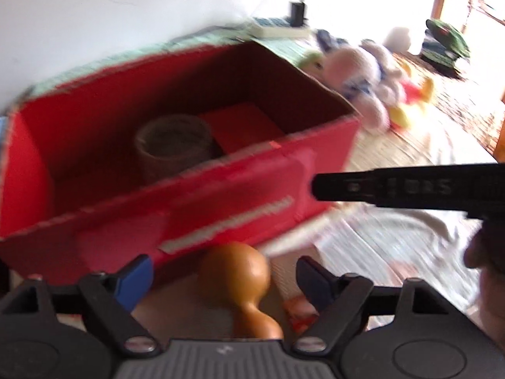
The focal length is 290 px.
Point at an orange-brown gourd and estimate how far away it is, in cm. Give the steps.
Position in the image: (234, 274)
Endpoints: (206, 300), (268, 288)
Size in the image = sqrt((268 - 206)^2 + (300 - 288)^2) = 63 px
Physical size: about 5.1 cm
Distance = focal length * physical size / size in the image = 290 * 5.1 / 63 = 23.5 cm
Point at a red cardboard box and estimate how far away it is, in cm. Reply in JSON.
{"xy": [52, 175], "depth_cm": 33.3}
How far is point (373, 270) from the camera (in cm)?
26.9
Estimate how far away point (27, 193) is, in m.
0.227
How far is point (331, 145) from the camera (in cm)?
22.8
